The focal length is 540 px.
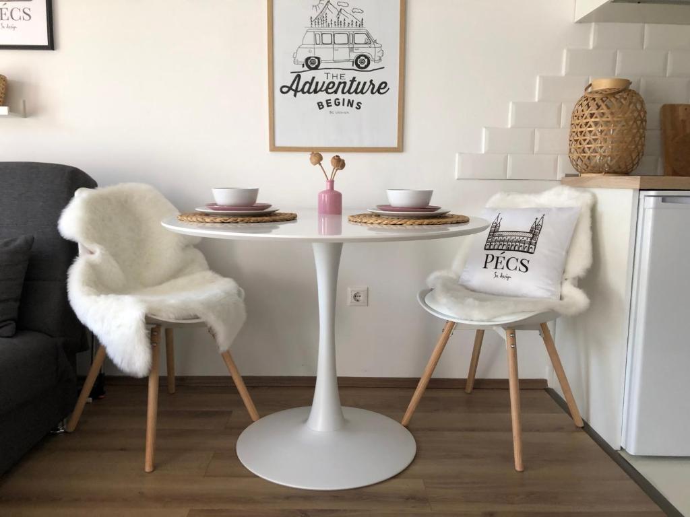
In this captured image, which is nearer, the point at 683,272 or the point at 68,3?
the point at 683,272

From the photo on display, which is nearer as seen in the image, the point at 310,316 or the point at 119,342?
the point at 119,342

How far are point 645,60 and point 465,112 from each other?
0.73 metres

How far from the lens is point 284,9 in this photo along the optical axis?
2070 mm

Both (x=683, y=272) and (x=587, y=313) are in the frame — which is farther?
(x=587, y=313)

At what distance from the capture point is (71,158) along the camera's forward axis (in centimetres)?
218

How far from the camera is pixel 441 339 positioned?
1869 mm

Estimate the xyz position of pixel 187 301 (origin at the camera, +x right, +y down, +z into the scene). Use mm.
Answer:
(-488, 133, 1673)

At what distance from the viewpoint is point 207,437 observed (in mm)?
1839

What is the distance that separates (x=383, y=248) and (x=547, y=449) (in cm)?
96

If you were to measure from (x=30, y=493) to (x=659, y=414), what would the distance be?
6.21 ft

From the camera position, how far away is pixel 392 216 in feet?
5.02

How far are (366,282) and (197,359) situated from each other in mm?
797

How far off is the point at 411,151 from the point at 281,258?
0.69 metres

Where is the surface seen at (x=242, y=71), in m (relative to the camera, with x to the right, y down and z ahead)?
(-0.40, -0.74, 2.12)

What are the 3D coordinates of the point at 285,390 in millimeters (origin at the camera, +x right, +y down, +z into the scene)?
(-250, 552, 2260)

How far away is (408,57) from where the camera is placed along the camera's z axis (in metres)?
2.12

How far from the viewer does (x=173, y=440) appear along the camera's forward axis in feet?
5.97

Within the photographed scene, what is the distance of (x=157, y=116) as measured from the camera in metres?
2.15

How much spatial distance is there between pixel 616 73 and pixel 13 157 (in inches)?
95.5

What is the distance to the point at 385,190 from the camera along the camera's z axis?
2.20 m
